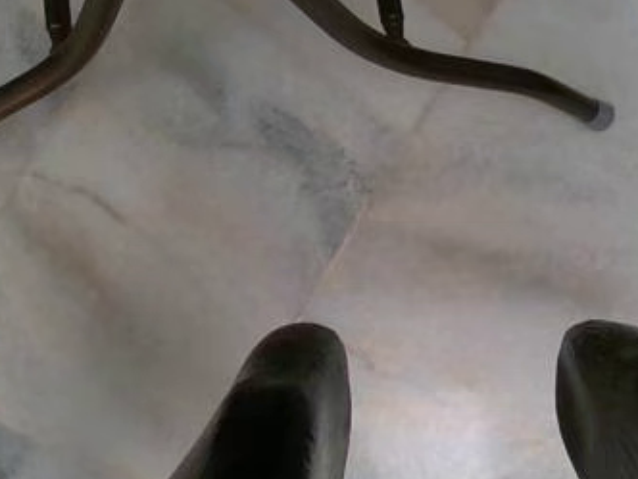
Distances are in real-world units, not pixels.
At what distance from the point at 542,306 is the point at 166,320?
332mm

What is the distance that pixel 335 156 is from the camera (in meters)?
0.718

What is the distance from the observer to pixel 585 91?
73.5cm

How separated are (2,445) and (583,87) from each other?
0.611 metres

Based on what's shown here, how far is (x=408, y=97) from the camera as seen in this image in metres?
0.732

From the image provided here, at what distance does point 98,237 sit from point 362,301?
0.788 feet

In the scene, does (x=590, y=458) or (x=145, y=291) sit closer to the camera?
(x=590, y=458)

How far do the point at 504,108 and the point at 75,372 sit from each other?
0.452 metres

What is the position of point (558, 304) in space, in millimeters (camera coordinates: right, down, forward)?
(214, 58, 678)

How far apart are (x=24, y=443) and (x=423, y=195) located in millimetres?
405

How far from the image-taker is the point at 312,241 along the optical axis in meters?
0.698

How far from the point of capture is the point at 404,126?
28.51 inches

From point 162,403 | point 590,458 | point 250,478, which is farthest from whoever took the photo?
point 162,403

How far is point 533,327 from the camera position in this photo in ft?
2.208

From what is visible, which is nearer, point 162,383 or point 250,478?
point 250,478

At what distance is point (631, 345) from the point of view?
0.276ft

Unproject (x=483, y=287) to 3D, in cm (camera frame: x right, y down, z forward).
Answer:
(14.7, 4.3, 68.3)

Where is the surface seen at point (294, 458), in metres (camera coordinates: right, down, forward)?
(-0.002, 0.019, 0.066)

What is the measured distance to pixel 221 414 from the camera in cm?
7.3

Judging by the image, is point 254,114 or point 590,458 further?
point 254,114

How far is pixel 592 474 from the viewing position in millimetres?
86

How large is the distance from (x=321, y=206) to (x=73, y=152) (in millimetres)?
230

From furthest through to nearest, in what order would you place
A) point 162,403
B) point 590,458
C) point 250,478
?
point 162,403 > point 590,458 > point 250,478
